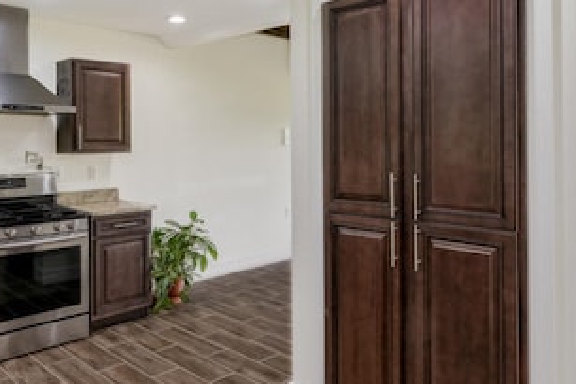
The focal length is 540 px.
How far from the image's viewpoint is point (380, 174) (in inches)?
98.8

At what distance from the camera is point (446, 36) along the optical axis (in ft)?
7.28

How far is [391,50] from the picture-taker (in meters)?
2.39

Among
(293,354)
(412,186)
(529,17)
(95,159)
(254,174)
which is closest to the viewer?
(529,17)

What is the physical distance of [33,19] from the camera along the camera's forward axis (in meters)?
4.26

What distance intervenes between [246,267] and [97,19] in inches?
123

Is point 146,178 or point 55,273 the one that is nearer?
point 55,273

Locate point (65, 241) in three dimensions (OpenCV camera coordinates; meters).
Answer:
(-1.65, 0.35, 3.93)

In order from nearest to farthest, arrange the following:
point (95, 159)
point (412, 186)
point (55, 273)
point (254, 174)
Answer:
point (412, 186), point (55, 273), point (95, 159), point (254, 174)

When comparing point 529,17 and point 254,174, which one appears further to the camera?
point 254,174

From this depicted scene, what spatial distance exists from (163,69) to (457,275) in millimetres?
3884

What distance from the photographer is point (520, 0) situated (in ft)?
6.65

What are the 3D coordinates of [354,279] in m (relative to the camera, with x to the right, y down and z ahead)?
(0.31, 0.40, 2.68)

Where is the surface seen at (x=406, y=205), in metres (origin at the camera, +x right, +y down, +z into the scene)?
(0.52, 0.05, 2.43)

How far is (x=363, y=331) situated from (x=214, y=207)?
3434 millimetres

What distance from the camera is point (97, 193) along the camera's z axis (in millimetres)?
4769

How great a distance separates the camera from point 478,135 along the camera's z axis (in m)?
2.19

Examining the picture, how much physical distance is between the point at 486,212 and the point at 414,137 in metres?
0.42

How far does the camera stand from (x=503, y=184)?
2147mm

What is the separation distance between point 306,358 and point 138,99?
314cm

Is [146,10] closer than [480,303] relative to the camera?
No

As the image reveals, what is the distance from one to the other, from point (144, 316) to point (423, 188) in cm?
303

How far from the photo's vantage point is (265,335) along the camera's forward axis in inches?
166
